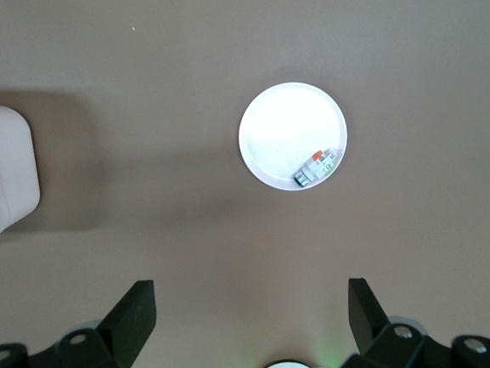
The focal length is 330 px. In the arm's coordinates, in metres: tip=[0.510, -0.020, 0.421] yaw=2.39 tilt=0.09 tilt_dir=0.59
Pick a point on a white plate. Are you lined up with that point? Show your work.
White plate: pixel (293, 121)
Going straight down, the gripper lands at: (269, 150)
Gap right in the picture ≈ 0.042 m
Gap up in the picture ≈ 0.052 m
Picture right, in the arm's axes = (cos(yaw), sin(yaw)) = (cos(2.39), sin(2.39)) = (-0.731, 0.683)
Picture up, in the arm's axes = (-sin(yaw), cos(yaw)) = (-0.683, -0.731)
Move = gap right * picture right + gap up * picture up = 0.042 * (-0.731, 0.683) + 0.052 * (-0.683, -0.731) = (-0.066, -0.009) m
Goal = tip + move = (0.510, -0.020) + (-0.066, -0.009) = (0.444, -0.029) m
Length of the move = sqrt((-0.066)^2 + (-0.009)^2) = 0.067 m
Lined up (within 0.02 m)? 0.067 >= 0.02, so no
